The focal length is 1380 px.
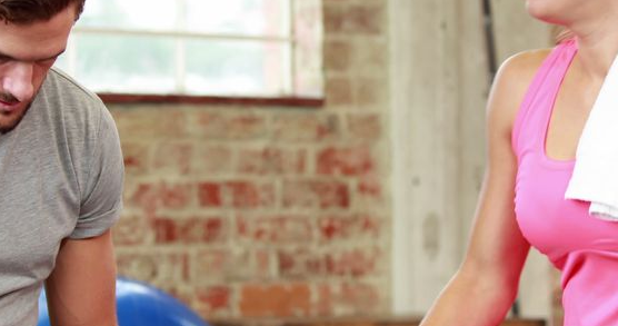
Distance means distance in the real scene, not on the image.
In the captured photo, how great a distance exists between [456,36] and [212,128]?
0.83 meters

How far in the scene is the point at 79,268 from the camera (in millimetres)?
2130

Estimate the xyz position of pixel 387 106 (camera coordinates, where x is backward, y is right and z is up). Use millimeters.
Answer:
(-4338, 246, 178)

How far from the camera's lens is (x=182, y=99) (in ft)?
13.5

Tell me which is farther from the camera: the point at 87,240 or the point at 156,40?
the point at 156,40

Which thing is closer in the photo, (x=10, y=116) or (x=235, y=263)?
(x=10, y=116)

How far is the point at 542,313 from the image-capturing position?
14.4ft

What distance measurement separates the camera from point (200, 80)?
426 cm

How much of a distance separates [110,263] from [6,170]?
0.88 ft

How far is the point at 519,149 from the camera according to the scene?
196cm

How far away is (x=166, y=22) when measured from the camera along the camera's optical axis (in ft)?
13.9

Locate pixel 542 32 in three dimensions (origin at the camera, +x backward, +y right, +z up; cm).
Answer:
(-436, 74, 41)

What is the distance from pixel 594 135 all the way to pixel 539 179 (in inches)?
4.3

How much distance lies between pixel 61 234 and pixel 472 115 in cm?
248

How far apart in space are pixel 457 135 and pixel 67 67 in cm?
123

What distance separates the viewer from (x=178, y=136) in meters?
4.10

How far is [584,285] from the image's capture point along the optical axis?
6.13 ft

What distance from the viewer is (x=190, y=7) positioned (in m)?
4.26

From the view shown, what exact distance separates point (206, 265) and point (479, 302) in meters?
2.23

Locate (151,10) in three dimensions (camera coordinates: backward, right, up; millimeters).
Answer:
(-4214, -481, 465)

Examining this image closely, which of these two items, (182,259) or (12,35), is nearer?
(12,35)
